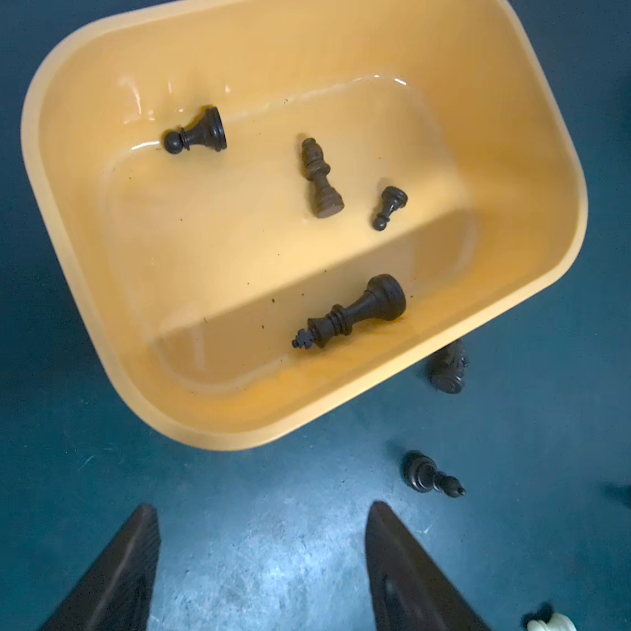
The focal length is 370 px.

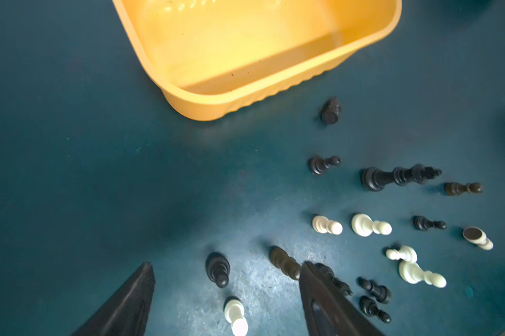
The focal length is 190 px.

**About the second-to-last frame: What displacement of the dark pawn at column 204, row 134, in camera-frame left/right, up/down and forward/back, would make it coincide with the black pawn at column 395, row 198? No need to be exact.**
0.11 metres to the right, then 0.03 metres down, then 0.02 metres forward

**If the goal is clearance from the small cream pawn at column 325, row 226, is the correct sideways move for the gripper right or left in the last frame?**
Left

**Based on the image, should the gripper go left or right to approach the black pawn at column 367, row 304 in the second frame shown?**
Right

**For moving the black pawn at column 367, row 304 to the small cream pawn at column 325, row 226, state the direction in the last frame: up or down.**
Up

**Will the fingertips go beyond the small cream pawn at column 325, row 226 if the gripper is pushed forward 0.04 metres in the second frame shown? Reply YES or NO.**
NO

